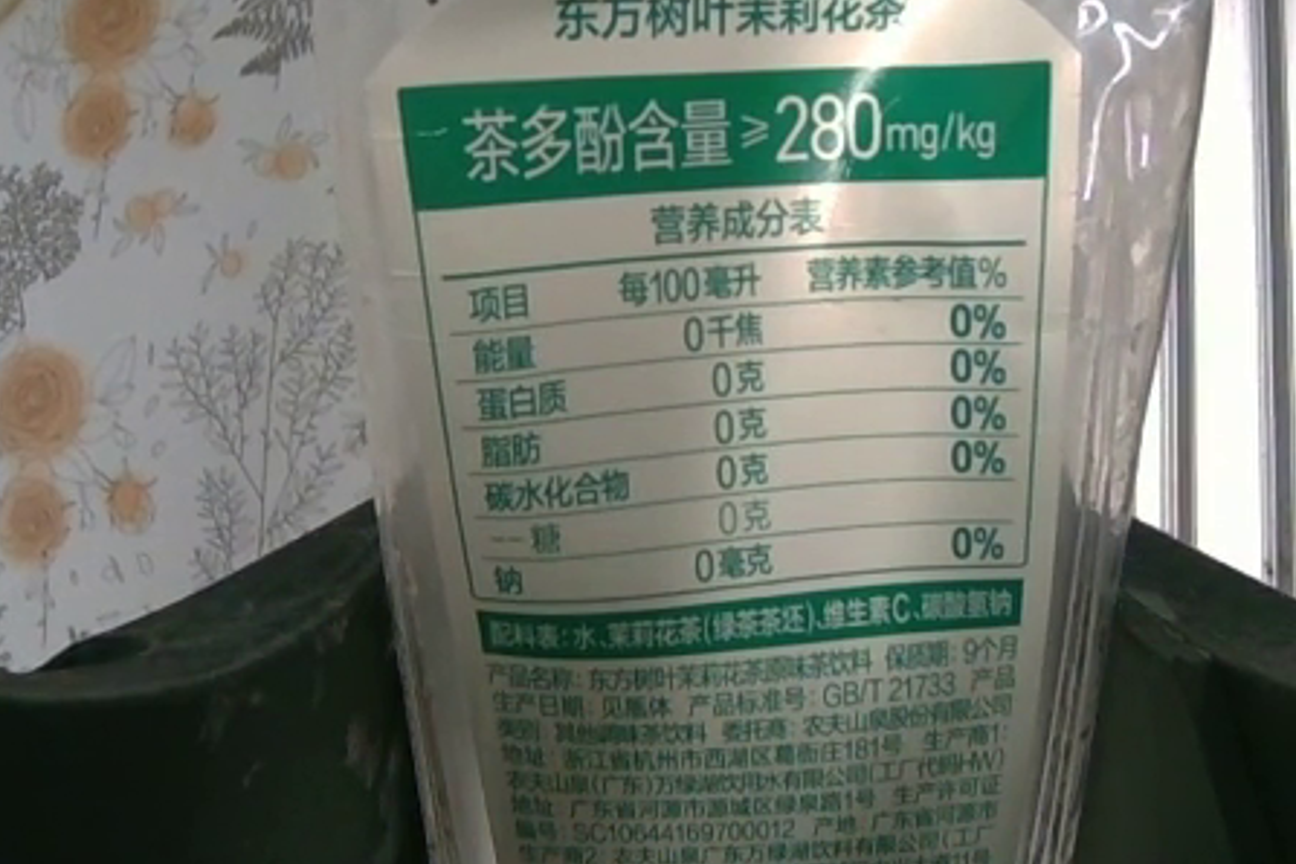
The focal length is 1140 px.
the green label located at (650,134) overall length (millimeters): 40
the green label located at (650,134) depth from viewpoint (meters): 0.068
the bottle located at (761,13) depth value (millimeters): 67
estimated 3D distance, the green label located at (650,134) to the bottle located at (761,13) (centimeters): 1.0
